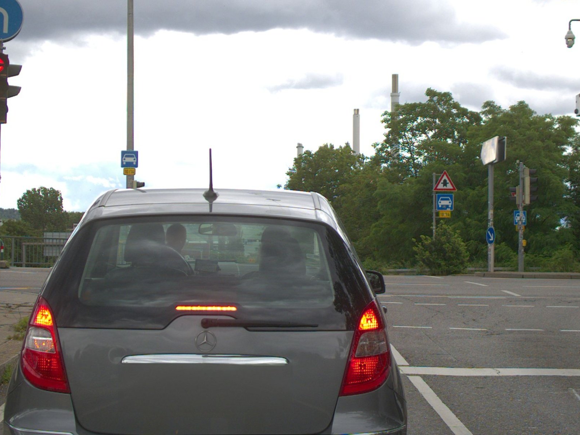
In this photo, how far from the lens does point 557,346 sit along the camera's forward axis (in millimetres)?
13934

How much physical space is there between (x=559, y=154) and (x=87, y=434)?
49990 mm

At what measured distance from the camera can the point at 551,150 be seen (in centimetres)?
5380

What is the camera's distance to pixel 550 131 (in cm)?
5780

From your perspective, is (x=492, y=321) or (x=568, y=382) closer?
(x=568, y=382)

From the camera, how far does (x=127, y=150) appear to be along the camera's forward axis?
43414 mm

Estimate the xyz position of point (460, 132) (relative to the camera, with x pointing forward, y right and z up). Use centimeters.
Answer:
(7236, 992, 489)

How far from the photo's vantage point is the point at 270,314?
18.1ft

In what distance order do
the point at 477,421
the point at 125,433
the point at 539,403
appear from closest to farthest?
the point at 125,433
the point at 477,421
the point at 539,403

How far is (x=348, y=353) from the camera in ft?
16.8

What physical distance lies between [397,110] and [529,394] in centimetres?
6696

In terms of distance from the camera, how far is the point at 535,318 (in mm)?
17581

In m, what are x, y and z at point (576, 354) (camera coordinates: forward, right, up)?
(13.08, 3.01, -1.43)

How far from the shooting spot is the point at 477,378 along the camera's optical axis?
11.2 meters

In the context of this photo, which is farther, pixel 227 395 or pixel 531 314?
pixel 531 314

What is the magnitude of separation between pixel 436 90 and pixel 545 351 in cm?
6313

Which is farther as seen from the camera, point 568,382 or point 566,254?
point 566,254

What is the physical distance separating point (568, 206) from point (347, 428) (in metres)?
49.8

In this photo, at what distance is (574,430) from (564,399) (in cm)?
146

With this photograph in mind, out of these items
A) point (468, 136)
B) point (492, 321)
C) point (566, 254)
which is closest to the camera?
point (492, 321)

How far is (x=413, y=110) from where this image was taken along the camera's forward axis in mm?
76946

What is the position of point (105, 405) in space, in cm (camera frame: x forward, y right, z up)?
(506, -75, -76)

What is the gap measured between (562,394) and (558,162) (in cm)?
4561
